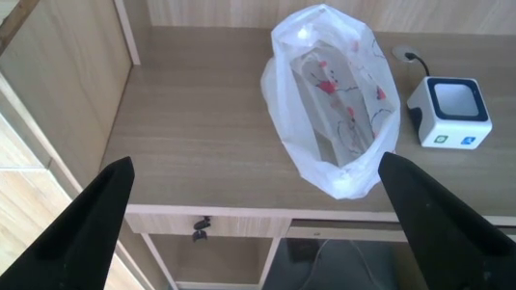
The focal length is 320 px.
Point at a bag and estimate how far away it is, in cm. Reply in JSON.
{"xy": [329, 91], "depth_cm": 60.1}
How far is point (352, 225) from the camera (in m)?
0.573
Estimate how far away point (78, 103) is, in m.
0.441
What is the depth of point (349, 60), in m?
0.575
